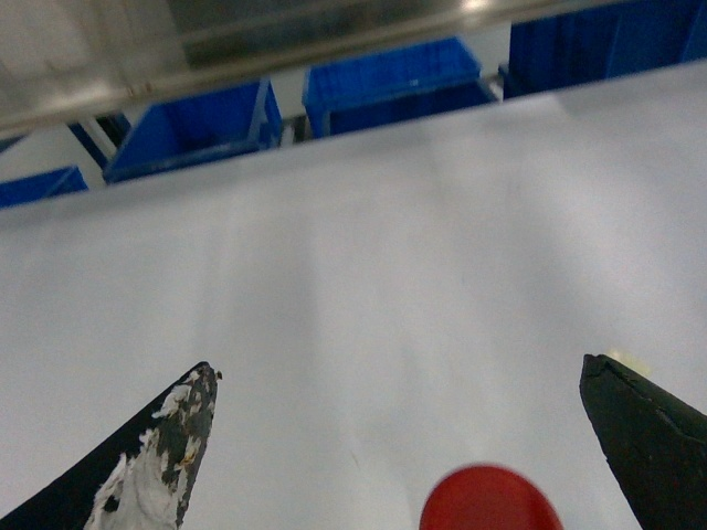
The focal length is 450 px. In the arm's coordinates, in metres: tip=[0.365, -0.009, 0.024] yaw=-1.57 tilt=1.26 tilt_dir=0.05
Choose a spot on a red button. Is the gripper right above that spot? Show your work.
Red button: at (467, 502)
Spot straight below the gripper: (435, 512)
Error right in the picture ≈ 0.011 m
Error up in the picture ≈ -0.018 m, ignoring height (the point only appears above the landing spot because of the viewpoint)
Picture right, in the arm's axes = (cos(yaw), sin(yaw)) = (cos(-1.57), sin(-1.57)) = (0.001, -1.000)
Picture up, in the arm's axes = (-sin(yaw), cos(yaw)) = (1.000, 0.001)
Move = error right × picture right + error up × picture up = 0.011 × (0.001, -1.000) + (-0.018) × (1.000, 0.001) = (-0.018, -0.011) m
Goal = tip + move = (0.365, -0.009) + (-0.018, -0.011) = (0.347, -0.020) m
Distance to move = √((-0.018)² + (-0.011)²) = 0.021 m
Lined up (within 0.02 m)? 0.021 ≥ 0.02, so no
